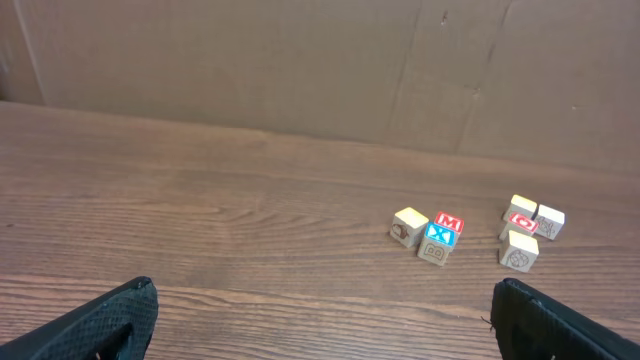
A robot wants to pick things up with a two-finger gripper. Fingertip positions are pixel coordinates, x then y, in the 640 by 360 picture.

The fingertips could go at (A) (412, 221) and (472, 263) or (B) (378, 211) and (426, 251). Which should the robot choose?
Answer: A

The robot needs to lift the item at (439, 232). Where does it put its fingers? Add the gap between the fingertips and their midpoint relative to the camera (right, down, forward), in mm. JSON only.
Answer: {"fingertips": [[386, 221], [461, 251]], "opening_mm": 90, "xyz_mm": [118, 65, 380]}

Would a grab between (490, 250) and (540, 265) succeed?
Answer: Yes

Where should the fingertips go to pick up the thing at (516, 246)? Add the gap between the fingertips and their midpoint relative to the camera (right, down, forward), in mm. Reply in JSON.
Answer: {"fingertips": [[490, 247], [539, 265]], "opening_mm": 53, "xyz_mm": [223, 87, 372]}

